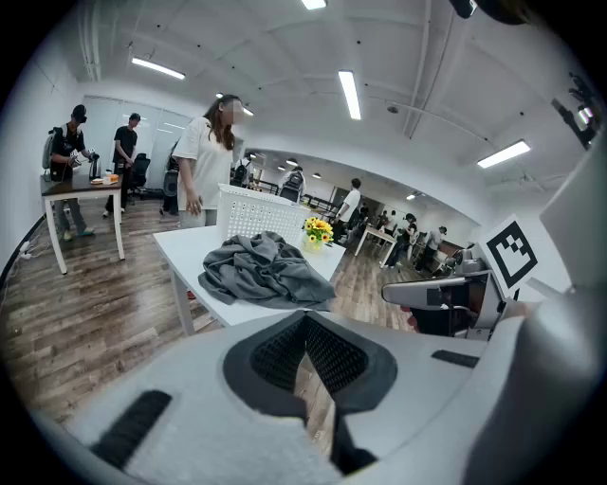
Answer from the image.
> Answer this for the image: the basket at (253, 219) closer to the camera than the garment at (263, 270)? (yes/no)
no
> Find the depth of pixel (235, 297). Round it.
about 30cm
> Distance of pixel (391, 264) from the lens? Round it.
about 340cm
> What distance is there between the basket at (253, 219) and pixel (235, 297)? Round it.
about 26cm
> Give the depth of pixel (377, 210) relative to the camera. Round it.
about 456cm
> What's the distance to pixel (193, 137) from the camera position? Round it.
about 65cm
